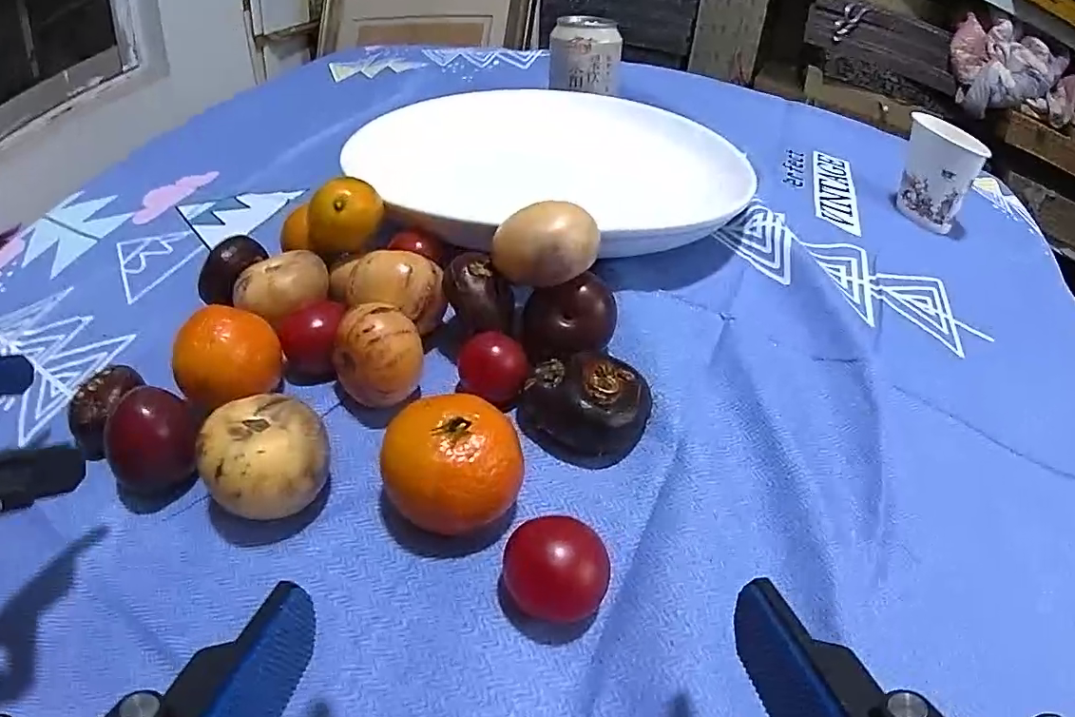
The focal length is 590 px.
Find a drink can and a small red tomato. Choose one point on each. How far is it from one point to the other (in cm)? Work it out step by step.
Drink can: at (583, 43), depth ~ 43.0 cm
Small red tomato: at (557, 571), depth ~ 15.8 cm
Difference in the image plane ~ 37.8 cm
Depth difference = 43.0 - 15.8 = 27.2 cm
Straight-line distance = sqrt(difference in the image plane**2 + depth difference**2) = sqrt(37.8**2 + 27.2**2) = 46.6 cm
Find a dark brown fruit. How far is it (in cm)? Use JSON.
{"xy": [92, 403], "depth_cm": 19.9}
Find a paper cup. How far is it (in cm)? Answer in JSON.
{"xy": [942, 163], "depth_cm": 33.1}
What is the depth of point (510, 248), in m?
0.219
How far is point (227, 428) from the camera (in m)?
0.170
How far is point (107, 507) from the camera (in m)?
0.189
